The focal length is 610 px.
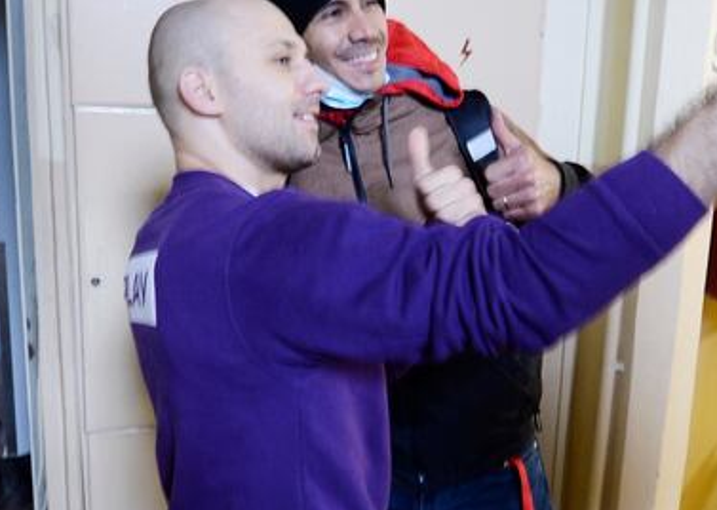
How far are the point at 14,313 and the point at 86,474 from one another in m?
0.62

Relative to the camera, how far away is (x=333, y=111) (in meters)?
1.16

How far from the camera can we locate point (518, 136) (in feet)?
4.15

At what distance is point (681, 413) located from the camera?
206cm

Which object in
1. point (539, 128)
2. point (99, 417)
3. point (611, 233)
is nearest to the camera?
point (611, 233)

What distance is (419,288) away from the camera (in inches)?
26.0

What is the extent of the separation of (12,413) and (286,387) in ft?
6.82

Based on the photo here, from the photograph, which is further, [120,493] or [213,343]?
[120,493]

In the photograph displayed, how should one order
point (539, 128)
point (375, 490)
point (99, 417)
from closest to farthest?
1. point (375, 490)
2. point (99, 417)
3. point (539, 128)

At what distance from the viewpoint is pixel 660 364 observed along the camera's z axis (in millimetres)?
1974

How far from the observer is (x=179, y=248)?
0.74 m

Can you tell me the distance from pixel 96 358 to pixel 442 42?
4.05 ft

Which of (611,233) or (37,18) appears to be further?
(37,18)

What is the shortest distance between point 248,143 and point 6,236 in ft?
4.35

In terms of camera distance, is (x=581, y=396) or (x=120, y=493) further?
(x=581, y=396)

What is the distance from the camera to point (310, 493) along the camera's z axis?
83 cm

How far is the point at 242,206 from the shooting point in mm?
739

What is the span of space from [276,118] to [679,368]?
63.0 inches

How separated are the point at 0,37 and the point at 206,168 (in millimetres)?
1522

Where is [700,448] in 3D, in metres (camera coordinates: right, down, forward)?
(1.10, 0.62, 2.54)

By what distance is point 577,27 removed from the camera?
193 cm

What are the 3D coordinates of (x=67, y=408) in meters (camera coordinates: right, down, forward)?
(-0.73, 0.38, 1.46)

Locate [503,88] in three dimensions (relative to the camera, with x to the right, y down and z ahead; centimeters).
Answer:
(39, -48, 184)
